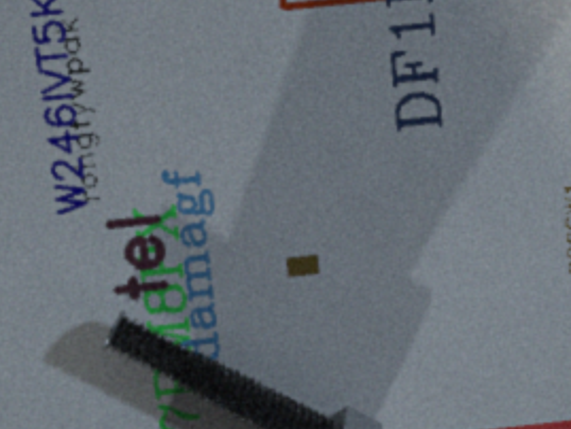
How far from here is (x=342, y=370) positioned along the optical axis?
4.59 inches

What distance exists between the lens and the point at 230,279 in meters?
0.115

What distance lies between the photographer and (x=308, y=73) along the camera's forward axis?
11.6cm

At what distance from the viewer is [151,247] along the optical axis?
114mm

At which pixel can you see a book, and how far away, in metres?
[325,194], 0.116 metres

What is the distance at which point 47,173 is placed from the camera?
0.371 ft

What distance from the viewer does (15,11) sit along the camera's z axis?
0.113 m
